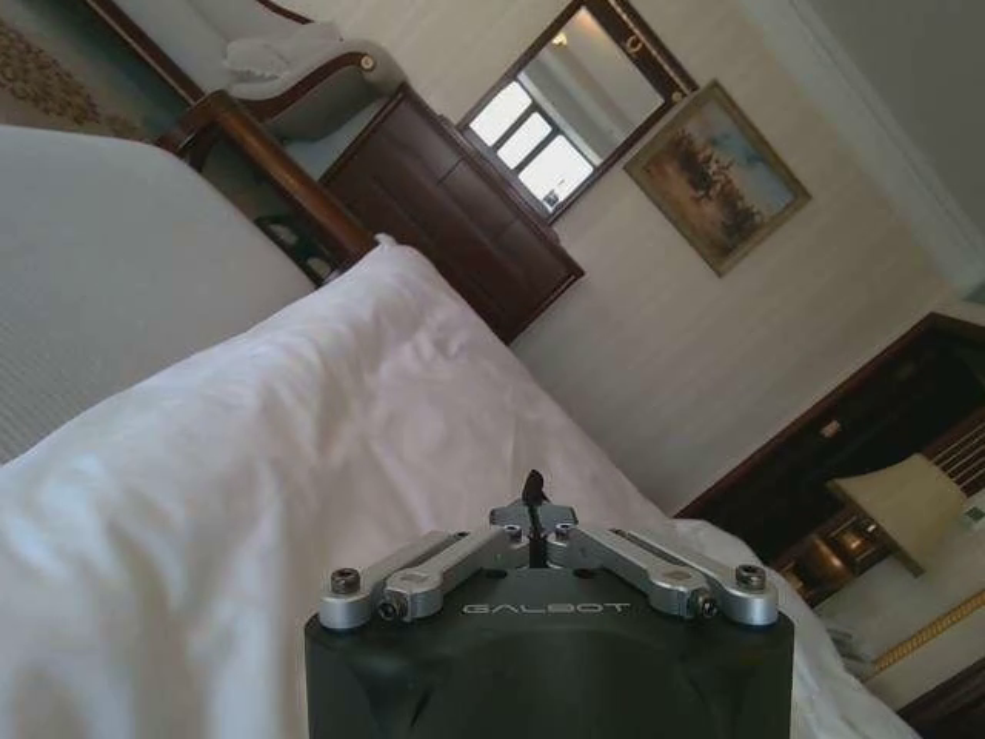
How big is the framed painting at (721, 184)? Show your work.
Real size ≈ 80.2 cm
Edge pixels: (668, 122), (767, 237)
Apparent size = √((767 - 668)² + (237 - 122)²) = 152 px
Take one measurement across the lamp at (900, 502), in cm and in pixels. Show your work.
Real size ≈ 30.9 cm
Edge pixels: (878, 524), (937, 466)
Apparent size = √((937 - 878)² + (524 - 466)²) = 83 px
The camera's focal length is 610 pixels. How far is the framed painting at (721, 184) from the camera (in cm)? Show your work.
Distance from the camera = focal length · real size / apparent size = 610 · 80.2 / 152 = 321.9 cm
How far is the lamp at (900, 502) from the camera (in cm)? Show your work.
Distance from the camera = focal length · real size / apparent size = 610 · 30.9 / 83 = 227.1 cm
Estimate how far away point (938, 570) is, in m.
2.227
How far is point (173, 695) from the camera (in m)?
0.268
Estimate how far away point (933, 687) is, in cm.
193.5
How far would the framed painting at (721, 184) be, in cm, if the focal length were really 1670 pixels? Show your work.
Distance from the camera = focal length · real size / apparent size = 1670 · 80.2 / 152 = 881.1 cm
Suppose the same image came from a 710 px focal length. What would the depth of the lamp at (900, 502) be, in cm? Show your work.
Distance from the camera = focal length · real size / apparent size = 710 · 30.9 / 83 = 264.3 cm
